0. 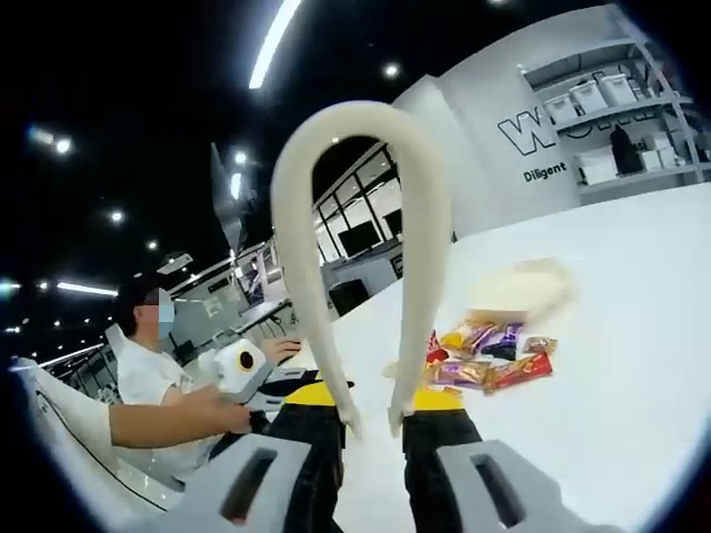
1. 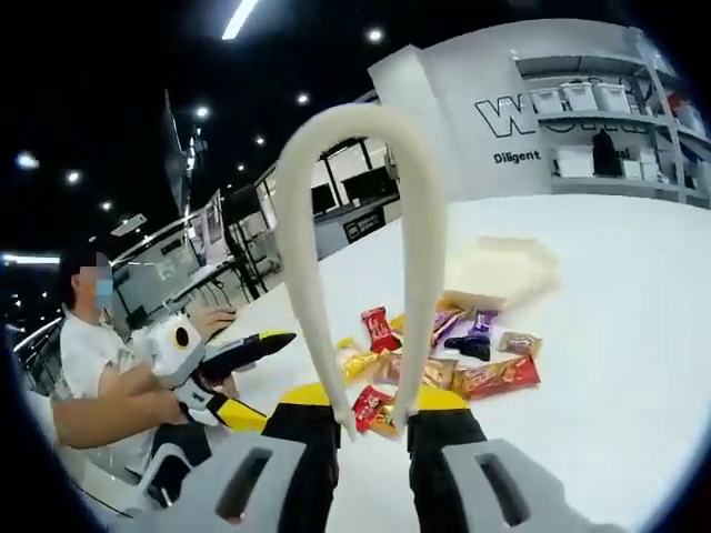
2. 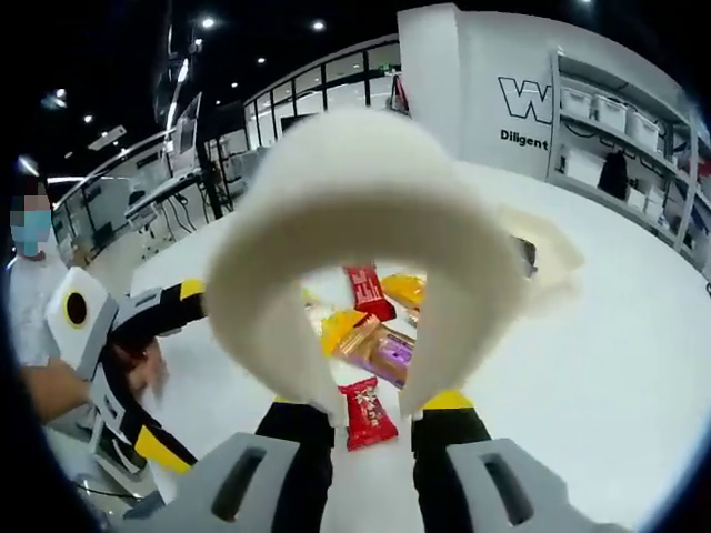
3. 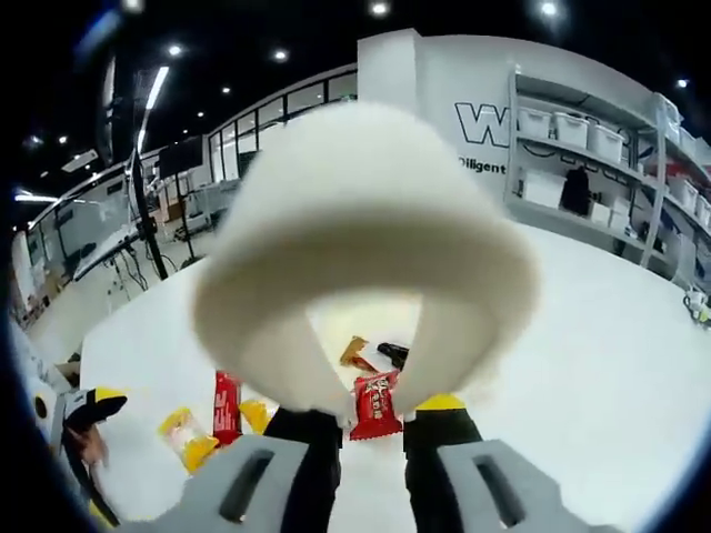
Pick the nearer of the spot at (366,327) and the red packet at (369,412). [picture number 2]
the red packet at (369,412)
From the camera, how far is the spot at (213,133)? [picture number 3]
The spot at (213,133) sits about 4.03m away.
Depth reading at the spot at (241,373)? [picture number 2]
That's 0.16m.
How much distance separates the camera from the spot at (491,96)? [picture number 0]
I'd estimate 1.76m.
